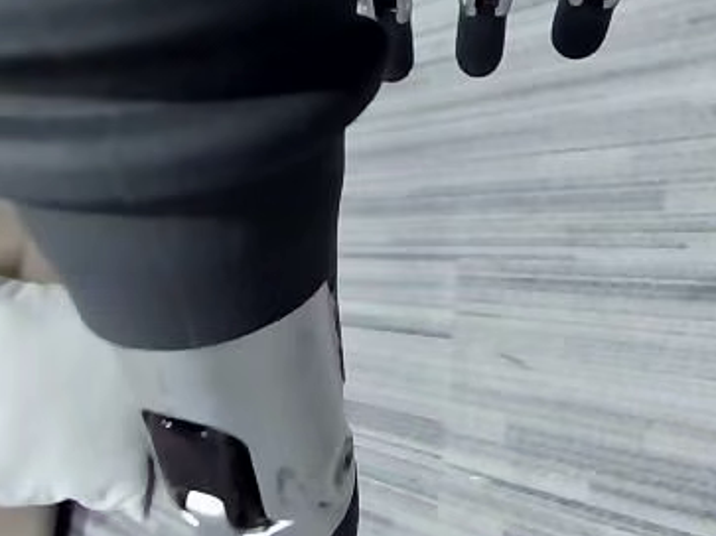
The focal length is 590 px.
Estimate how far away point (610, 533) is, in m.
0.609
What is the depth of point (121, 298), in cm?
5.5
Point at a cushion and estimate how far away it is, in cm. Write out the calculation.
Pixel: (18, 408)
Endpoints: (9, 280), (9, 505)
Size in the image = 505 - 280 = 225 px
Actual size ~ 39.6 cm
Depth = focal length * actual size / size in the image = 590 * 39.6 / 225 = 103.8 cm
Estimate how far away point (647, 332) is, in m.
0.625
